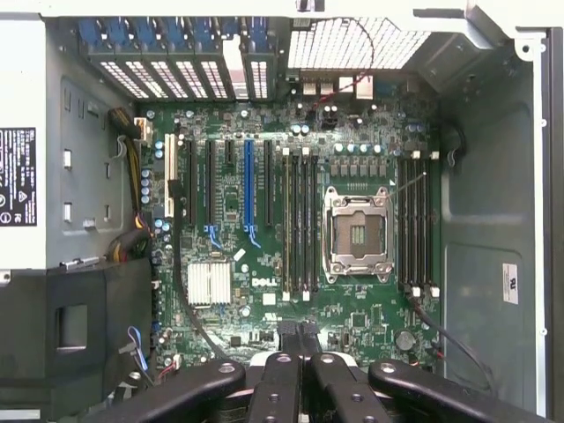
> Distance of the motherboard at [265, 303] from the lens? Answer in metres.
0.368 m
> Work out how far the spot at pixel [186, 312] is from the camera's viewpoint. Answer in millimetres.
358 mm
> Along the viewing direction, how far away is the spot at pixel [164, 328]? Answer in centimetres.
36.7 cm
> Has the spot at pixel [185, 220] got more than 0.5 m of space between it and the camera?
no
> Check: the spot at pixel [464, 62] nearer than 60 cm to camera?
yes
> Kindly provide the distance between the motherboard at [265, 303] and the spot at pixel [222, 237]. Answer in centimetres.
8.4 cm
